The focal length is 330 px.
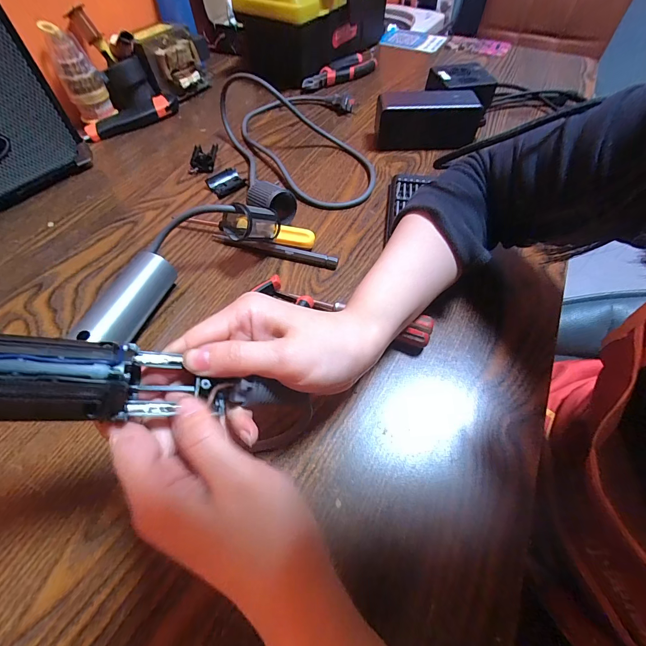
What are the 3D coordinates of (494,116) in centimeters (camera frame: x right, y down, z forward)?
(25.9, -31.2, 49.8)

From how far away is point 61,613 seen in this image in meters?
0.191

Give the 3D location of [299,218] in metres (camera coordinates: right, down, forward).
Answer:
(-0.027, -0.119, 0.378)

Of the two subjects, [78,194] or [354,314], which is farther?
[78,194]

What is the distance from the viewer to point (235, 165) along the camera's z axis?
43.8 centimetres

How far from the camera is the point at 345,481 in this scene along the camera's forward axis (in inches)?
8.99

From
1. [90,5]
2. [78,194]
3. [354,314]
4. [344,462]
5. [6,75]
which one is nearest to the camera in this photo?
[354,314]

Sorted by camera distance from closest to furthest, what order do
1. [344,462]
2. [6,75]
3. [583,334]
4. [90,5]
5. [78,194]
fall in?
1. [344,462]
2. [6,75]
3. [78,194]
4. [583,334]
5. [90,5]

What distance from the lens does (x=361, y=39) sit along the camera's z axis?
0.597 meters

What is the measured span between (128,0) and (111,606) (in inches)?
46.35

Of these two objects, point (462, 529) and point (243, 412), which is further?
point (462, 529)

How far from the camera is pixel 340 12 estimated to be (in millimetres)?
512

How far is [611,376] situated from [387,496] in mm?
190

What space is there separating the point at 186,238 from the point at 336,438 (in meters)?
0.265

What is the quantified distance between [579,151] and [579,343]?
0.396 m

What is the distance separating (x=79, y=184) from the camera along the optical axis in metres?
0.417

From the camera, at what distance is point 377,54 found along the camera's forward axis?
24.14 inches

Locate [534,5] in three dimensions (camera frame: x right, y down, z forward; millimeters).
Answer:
(549, -824, 848)

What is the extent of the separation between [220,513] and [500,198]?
10.99 inches

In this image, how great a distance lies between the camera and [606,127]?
19.9 cm

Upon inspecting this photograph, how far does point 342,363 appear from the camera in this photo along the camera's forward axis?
0.187 metres

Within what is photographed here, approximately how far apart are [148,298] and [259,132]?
0.321 metres

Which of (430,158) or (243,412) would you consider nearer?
(243,412)
